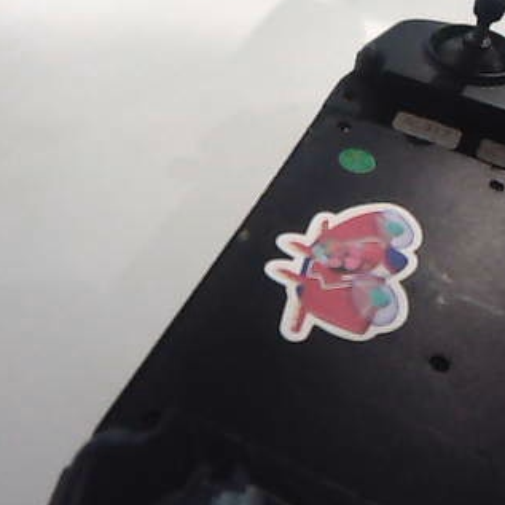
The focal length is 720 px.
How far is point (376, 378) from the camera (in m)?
0.146
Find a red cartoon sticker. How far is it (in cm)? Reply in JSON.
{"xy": [356, 255], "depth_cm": 17.1}
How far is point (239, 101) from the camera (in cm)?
24.3
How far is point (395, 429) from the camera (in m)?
0.138
